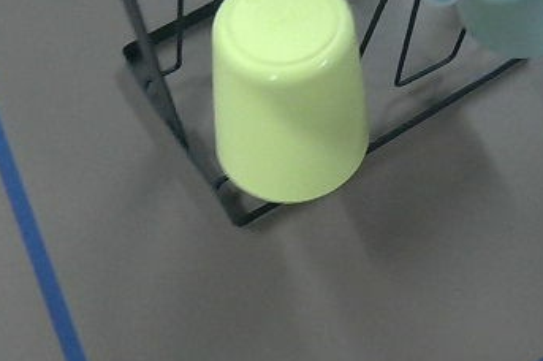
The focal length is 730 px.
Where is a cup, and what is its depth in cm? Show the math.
Position in the image: (290, 89)
Opposite edges: (214, 91), (363, 82)
Apparent size = sqrt((363 - 214)^2 + (91 - 82)^2) = 149 px
Real size ≈ 6.7 cm
Depth = focal length * real size / apparent size = 730 * 6.7 / 149 = 32.8 cm
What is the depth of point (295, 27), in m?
0.307
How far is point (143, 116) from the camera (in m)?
0.450
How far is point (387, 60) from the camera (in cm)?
47.5
